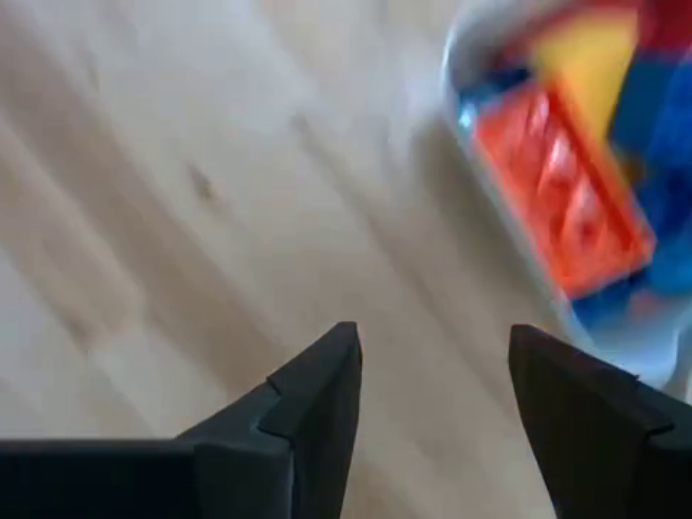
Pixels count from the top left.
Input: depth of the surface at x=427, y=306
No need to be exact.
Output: Estimated at 9 in.
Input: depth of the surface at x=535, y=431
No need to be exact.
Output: Estimated at 3 in.
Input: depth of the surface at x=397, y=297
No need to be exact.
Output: Estimated at 9 in.
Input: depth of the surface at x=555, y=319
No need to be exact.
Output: Estimated at 9 in.
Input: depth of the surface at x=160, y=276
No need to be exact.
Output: Estimated at 10 in.
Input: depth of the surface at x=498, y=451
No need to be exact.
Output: Estimated at 9 in.
